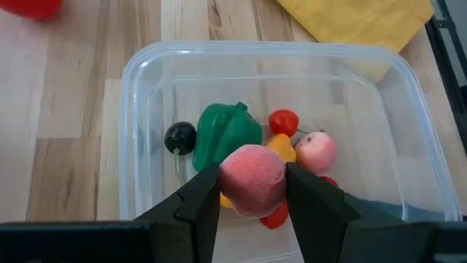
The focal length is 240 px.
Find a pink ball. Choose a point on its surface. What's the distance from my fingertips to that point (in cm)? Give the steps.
Where the fingertips would meet: at (256, 175), depth ≈ 11.0 cm
Pink ball: at (315, 147), depth ≈ 18.4 cm
Ahead = object depth - fingertip depth = 18.4 - 11.0 = 7.4 cm
Right of the fingertips ≈ 5.3 cm
Down from the fingertips ≈ -0.9 cm
Straight-line distance = √(ahead² + right² + down²) = √(7.4² + 5.3² + (-0.9)²) = 9.1 cm
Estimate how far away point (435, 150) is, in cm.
13.6
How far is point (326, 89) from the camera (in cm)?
23.5
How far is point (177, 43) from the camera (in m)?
0.12
